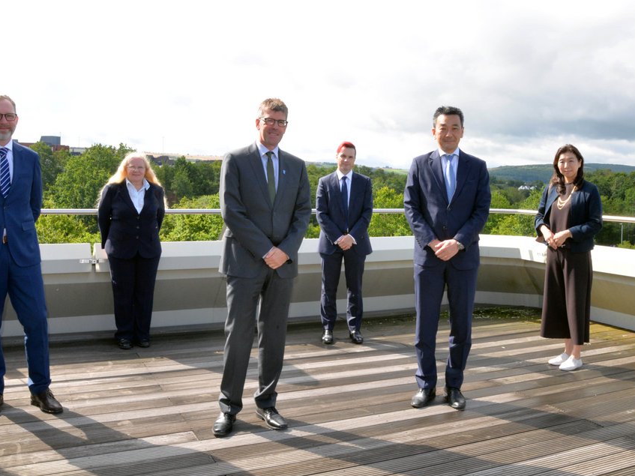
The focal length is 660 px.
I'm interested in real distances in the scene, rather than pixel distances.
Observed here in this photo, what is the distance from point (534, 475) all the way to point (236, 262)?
173 centimetres

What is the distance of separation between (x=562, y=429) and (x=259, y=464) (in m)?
1.59

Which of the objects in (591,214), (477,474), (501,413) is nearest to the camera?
(477,474)

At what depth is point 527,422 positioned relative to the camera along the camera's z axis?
3.50 meters

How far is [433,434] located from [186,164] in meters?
55.4

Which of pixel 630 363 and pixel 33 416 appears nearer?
pixel 33 416

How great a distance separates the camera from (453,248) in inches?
143

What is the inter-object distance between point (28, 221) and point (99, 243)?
1.91 meters

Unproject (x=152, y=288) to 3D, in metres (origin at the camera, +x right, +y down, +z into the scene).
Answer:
(-1.34, 0.41, 5.52)

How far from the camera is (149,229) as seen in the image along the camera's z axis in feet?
17.7

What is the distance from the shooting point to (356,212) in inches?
217

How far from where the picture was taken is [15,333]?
18.3ft

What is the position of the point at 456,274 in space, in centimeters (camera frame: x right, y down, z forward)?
(80, 21, 376)

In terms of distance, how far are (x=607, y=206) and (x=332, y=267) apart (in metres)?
2.30

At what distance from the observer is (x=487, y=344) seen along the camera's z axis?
5317 mm

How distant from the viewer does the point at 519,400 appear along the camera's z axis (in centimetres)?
388

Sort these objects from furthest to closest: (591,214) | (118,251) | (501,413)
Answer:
(118,251)
(591,214)
(501,413)

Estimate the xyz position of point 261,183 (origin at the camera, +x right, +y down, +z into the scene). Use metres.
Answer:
(-0.28, -0.28, 3.41)

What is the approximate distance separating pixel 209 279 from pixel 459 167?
2921 mm

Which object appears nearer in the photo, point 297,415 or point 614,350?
point 297,415

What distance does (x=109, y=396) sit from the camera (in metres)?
4.08

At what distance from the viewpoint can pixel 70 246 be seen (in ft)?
19.4

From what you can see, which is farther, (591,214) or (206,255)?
(206,255)
